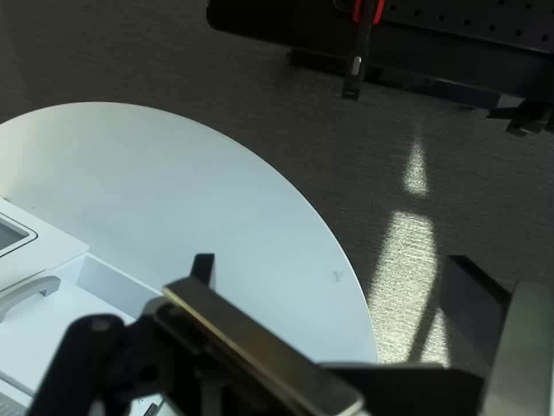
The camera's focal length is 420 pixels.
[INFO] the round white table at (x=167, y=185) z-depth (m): 0.72
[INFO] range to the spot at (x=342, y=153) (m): 1.39
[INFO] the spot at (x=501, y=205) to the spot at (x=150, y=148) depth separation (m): 0.63
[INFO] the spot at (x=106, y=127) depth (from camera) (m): 0.71
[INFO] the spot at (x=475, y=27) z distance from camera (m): 0.45
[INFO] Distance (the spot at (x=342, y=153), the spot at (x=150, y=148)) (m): 0.80
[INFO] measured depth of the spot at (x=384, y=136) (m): 1.36
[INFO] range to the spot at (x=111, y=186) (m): 0.73
